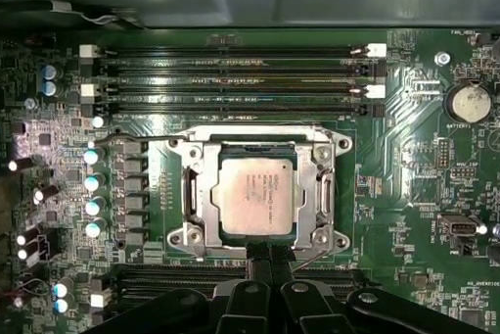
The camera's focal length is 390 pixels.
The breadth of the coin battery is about 2.3 cm.
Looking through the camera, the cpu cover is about 21.2 cm away.
